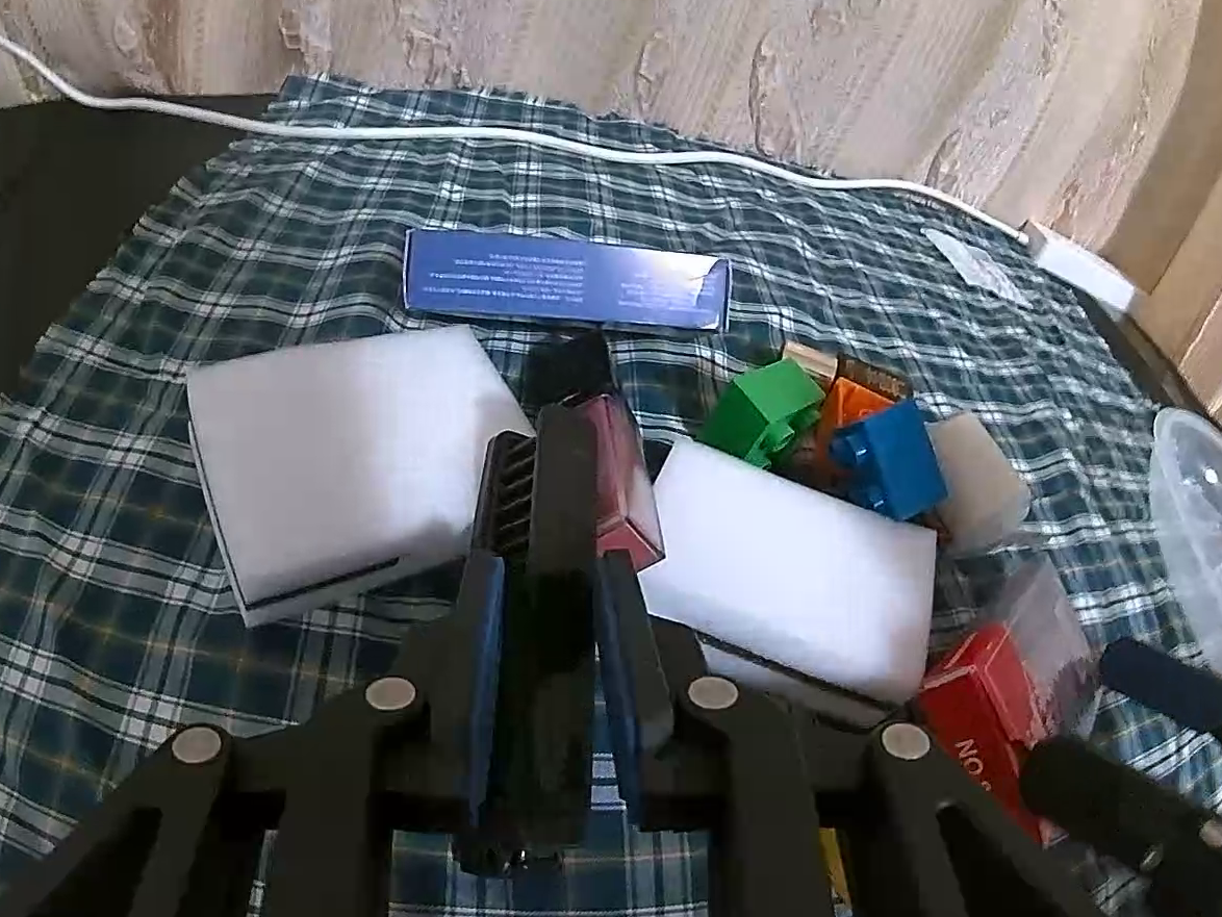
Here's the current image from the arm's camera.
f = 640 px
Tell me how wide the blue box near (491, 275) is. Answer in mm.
25
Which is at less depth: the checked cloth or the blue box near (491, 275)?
checked cloth
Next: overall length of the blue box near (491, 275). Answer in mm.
101
